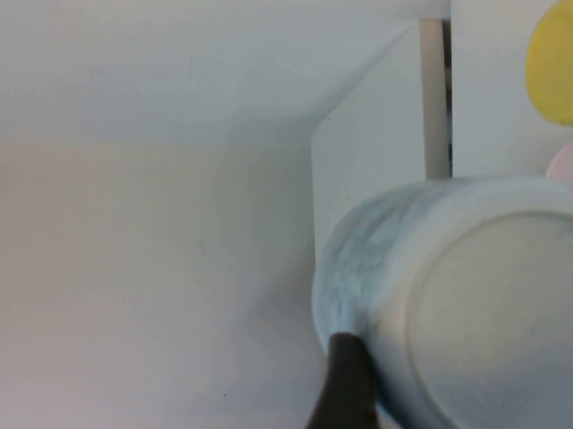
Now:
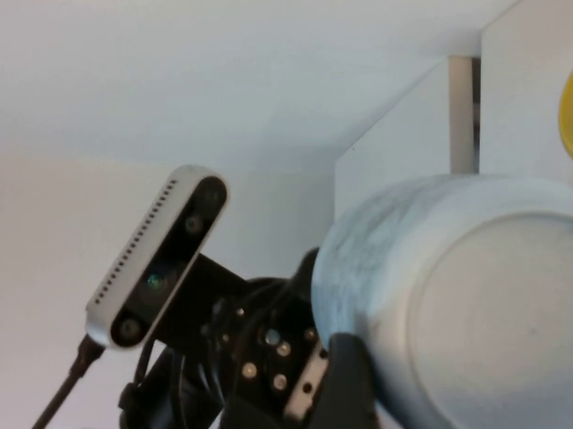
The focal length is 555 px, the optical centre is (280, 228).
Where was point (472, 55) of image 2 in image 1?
[442, 17]
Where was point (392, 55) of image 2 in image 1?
[362, 21]
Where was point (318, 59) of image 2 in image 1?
[287, 28]
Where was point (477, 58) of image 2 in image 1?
[447, 21]
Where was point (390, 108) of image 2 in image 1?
[363, 77]
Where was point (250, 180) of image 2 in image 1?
[226, 156]
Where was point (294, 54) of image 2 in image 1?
[262, 23]
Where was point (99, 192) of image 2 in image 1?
[72, 175]
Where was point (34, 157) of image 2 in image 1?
[2, 142]
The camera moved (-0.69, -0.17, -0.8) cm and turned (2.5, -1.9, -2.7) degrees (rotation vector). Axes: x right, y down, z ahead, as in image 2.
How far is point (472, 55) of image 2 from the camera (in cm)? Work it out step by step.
In image 1: (442, 17)
Lens distortion: small
Corrected for the turn = (442, 17) rotated by (-2.5, 1.9, 2.7) degrees = (469, 50)
Parallax in y = 50 - 55 = -5 px, too small to triangulate
Depth: about 76.1 cm
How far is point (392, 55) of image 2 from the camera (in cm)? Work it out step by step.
In image 1: (362, 21)
Lens distortion: small
Corrected for the turn = (362, 21) rotated by (-2.5, 1.9, 2.7) degrees = (389, 52)
Parallax in x = 389 - 392 = -3 px, too small to triangulate
Depth: about 76.6 cm
